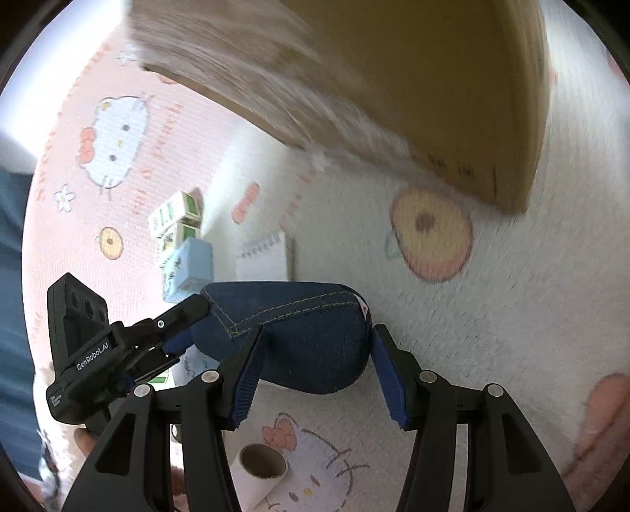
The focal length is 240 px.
[request] Can you tell me whether point <231, 173> or point <330, 327> is closer to the camera?
[reply] Point <330, 327>.
[request] Work out how far point <334, 457> is from the camera's viewpoint. Measure in m.
[reply] Approx. 0.143 m.
[request] Tell me the distance from the viewpoint to point <234, 381>. Measure in m.
[reply] Approx. 0.075 m.
